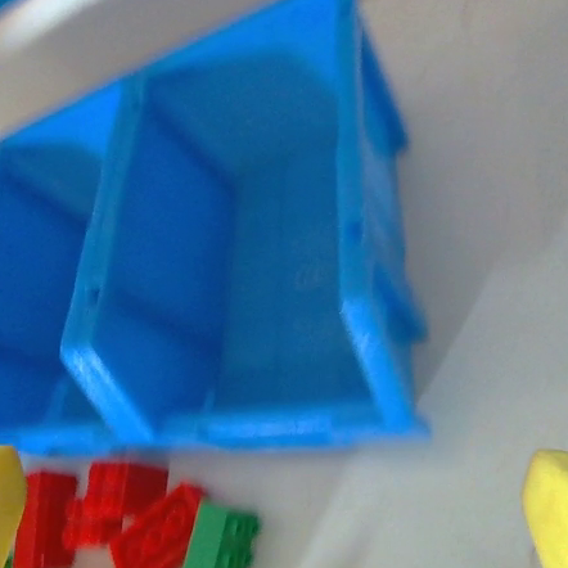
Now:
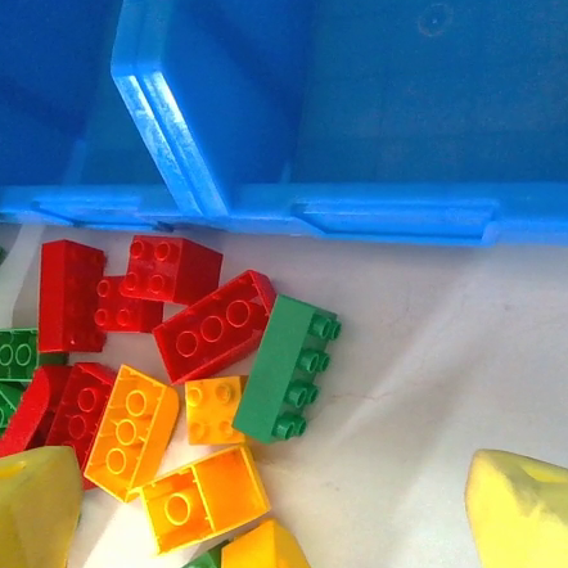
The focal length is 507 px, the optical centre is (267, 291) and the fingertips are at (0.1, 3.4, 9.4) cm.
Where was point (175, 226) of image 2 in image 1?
[126, 449]
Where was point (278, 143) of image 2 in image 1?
[199, 376]
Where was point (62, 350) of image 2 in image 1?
out of view
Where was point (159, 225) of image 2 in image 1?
[114, 449]
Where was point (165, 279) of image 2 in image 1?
[113, 498]
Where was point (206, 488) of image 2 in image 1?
out of view
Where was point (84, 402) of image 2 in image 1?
out of view
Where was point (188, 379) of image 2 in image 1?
out of view
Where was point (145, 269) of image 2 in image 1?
[99, 490]
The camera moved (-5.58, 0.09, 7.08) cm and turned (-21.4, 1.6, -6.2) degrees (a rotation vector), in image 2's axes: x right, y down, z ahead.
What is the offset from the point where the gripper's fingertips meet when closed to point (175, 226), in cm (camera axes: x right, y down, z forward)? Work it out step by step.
Same point in image 1: (126, 449)
Lens distortion: small
Without the rotation = (126, 449) rotated by (21.4, -1.6, 6.2) degrees = (110, 239)
Parallax in x = 110 - 175 = -65 px
Pixels from centre = 110 - 267 = -157 px
Depth = (focal length · move right - pixels from centre · move ahead) / parallax = (507 · (-5.58) - (-157) · 7.08) / (-65) = (-2829.06 - (-1111.56)) / (-65) = -1717.5 / (-65) = 26.4 cm
Right of the camera = (x - centre x) · depth / focal length = (175 - 267) · 26.4 / 507 = -4.8 cm
Down from the camera = (y - centre y) · depth / focal length = (226 - 291) · 26.4 / 507 = -3.4 cm
From the fingertips = (right, down, depth) - fingertips = (-4.8, -3.4, 26.4) - (0.1, 3.4, 9.4) = (-4.9, -6.8, 17.0) cm
Would the fingertips close on that exact spot? no
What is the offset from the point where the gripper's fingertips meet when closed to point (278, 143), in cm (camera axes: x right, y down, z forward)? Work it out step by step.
Same point in image 1: (199, 376)
Lens distortion: small
Without the rotation = (199, 376) rotated by (21.4, -1.6, 6.2) degrees = (185, 176)
Parallax in x = 185 - 278 = -93 px
Pixels from centre = 185 - 267 = -82 px
Depth = (focal length · move right - pixels from centre · move ahead) / parallax = (507 · (-5.58) - (-82) · 7.08) / (-93) = (-2829.06 - (-580.56)) / (-93) = -2248.5 / (-93) = 24.2 cm
Right of the camera = (x - centre x) · depth / focal length = (278 - 267) · 24.2 / 507 = 0.5 cm
Down from the camera = (y - centre y) · depth / focal length = (143 - 291) · 24.2 / 507 = -7.1 cm
From the fingertips = (right, down, depth) - fingertips = (0.5, -7.1, 24.2) - (0.1, 3.4, 9.4) = (0.4, -10.5, 14.8) cm
Would the fingertips close on that exact spot? no
